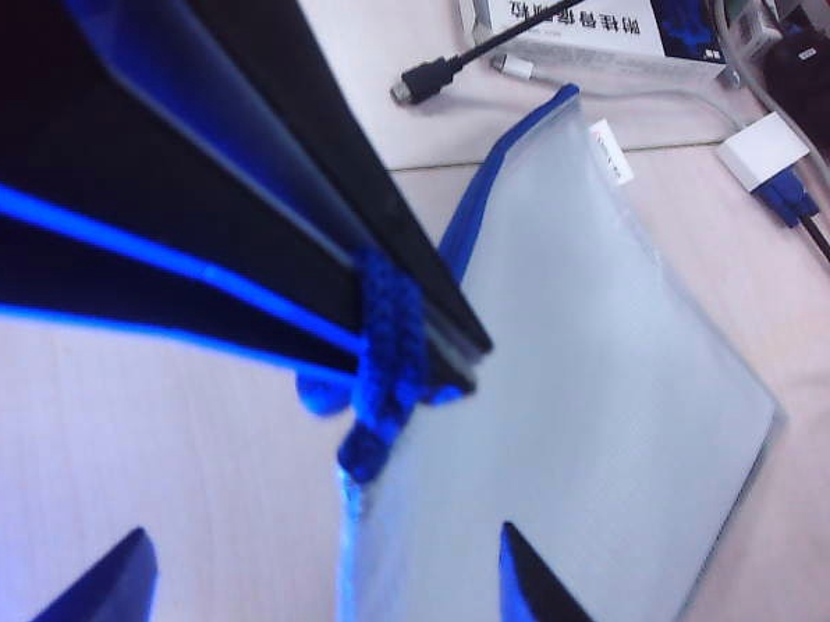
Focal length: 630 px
Measured only along the gripper's pointing direction, how far away from the fingertips is the zipper @ (478, 195)?
[A] 11.4 inches [B] 27.7 inches [C] 17.8 inches
A
Tell me how much farther the gripper must advance to line up with the printed box @ (567, 17).
[A] 31.4 inches [B] 15.9 inches [C] 62.2 inches [D] 8.0 inches
B
What two moves in the plane at right angles to the fingers would put the TCP in line with the printed box @ (567, 17)?
[A] right 4.7 inches, up 0.5 inches [B] left 4.7 inches, up 0.5 inches
A
How far is the USB plug @ (419, 84) in front of your fingers, counting only the direction they point?
[A] 13.3 inches [B] 6.2 inches
A
